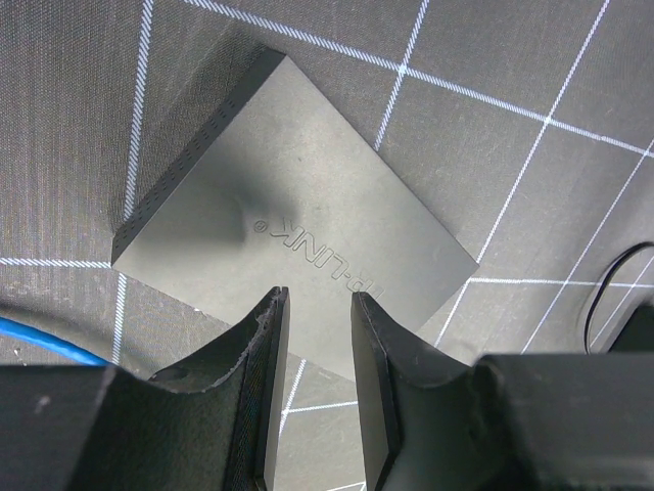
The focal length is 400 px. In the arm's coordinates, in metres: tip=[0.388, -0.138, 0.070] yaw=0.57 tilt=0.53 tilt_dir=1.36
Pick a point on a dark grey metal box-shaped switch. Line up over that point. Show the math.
Dark grey metal box-shaped switch: at (278, 196)
Going straight down, the gripper lands at: (291, 256)
Error right in the picture ≈ -0.004 m
Error up in the picture ≈ 0.029 m
Picture right, in the arm's axes = (cos(yaw), sin(yaw)) = (cos(0.57), sin(0.57)) = (0.842, 0.540)
Picture up, in the arm's axes = (-sin(yaw), cos(yaw)) = (-0.540, 0.842)
Move = error right * picture right + error up * picture up = -0.004 * (0.842, 0.540) + 0.029 * (-0.540, 0.842) = (-0.019, 0.022) m
Target = tip + move = (0.388, -0.138) + (-0.019, 0.022) = (0.369, -0.116) m
Distance to move = sqrt((-0.019)^2 + 0.022^2) = 0.029 m
Lined up to begin with (within 0.02 m)? 0.029 >= 0.02, so no
